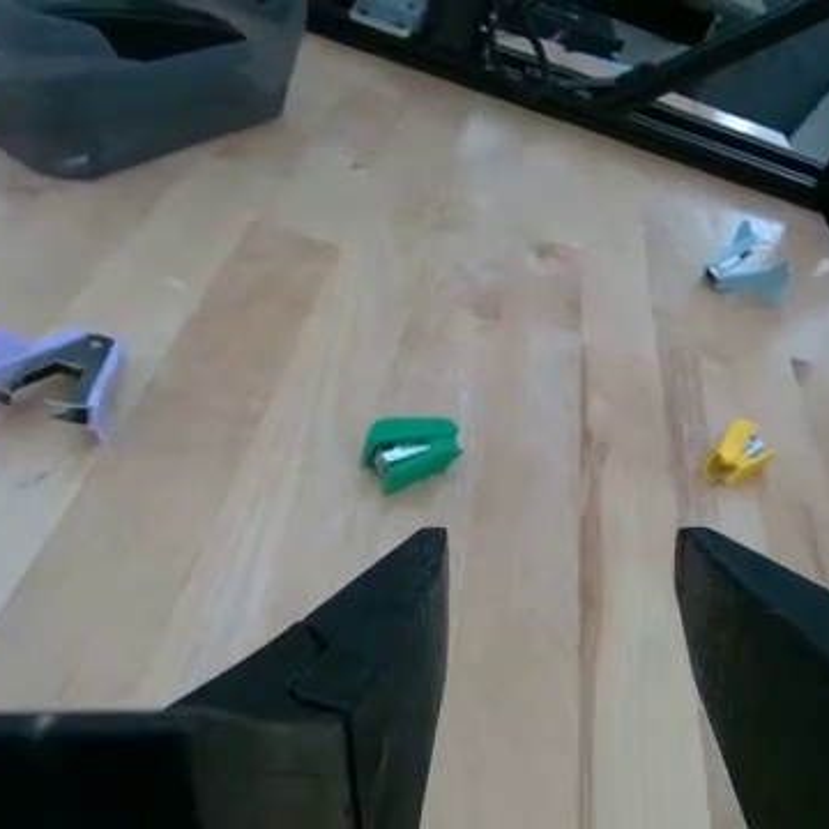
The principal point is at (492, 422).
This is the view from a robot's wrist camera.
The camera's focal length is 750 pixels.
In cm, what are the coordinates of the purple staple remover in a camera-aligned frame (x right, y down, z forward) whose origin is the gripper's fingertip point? -16.7, -4.5, 17.3
